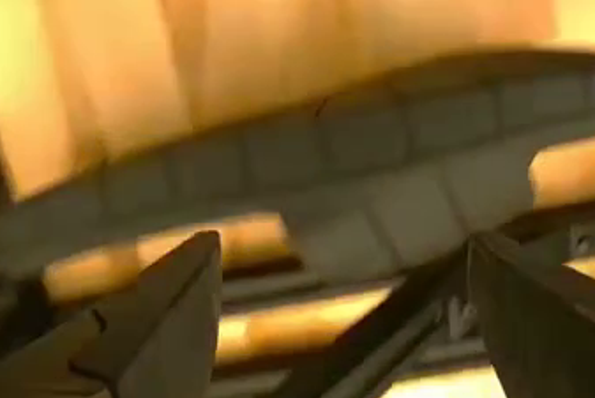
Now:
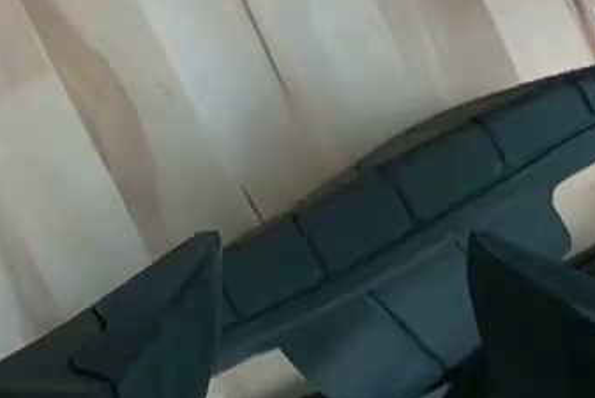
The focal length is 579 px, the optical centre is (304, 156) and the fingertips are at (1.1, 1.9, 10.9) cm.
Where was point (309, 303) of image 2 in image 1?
[310, 187]
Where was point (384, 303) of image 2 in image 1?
[368, 204]
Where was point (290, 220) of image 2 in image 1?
[313, 113]
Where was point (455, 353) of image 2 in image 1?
[415, 258]
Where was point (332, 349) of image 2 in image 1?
[318, 226]
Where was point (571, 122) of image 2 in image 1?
[568, 105]
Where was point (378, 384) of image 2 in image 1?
[347, 263]
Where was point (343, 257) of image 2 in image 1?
[343, 162]
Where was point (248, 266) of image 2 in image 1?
[266, 148]
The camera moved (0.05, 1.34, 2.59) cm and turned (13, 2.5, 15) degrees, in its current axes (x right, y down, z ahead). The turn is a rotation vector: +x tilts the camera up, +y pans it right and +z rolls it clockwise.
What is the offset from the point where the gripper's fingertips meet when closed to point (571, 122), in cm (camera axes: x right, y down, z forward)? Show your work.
Same point in image 1: (568, 105)
Lens distortion: small
Without the rotation = (568, 105) rotated by (-13, -2.5, -15) degrees = (532, 173)
Parallax in y = 173 - 122 = 51 px
Pixels from centre = 173 - 156 = 17 px
Depth = (focal length * move down - pixels from centre * move ahead) / parallax = (579 * 1.34 - 17 * 2.59) / 51 = (775.86 - 44.03) / 51 = 731.83 / 51 = 14.3 cm
Right of the camera = (x - centre x) * depth / focal length = (571 - 304) * 14.3 / 579 = 6.6 cm
Down from the camera = (y - centre y) * depth / focal length = (122 - 156) * 14.3 / 579 = -0.8 cm
Offset = (right, down, depth) - fingertips = (6.6, -0.8, 14.3) - (1.1, 1.9, 10.9) = (5.5, -2.7, 3.4) cm
Between the fingers? no
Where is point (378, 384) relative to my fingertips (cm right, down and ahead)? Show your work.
Same point in image 1: (347, 263)
Lens distortion: small
Without the rotation = (347, 263) rotated by (-13, -2.5, -15) degrees = (370, 392)
Parallax in x = 370 - 378 = -8 px, too small to triangulate
Depth by eye ≈ 15.5 cm
Right of the camera = (x - centre x) * depth / focal length = (378 - 304) * 15.5 / 579 = 2.0 cm
Down from the camera = (y - centre y) * depth / focal length = (384 - 156) * 15.5 / 579 = 6.1 cm
Offset = (right, down, depth) - fingertips = (2.0, 6.1, 15.5) - (1.1, 1.9, 10.9) = (0.9, 4.2, 4.6) cm
Between the fingers? no
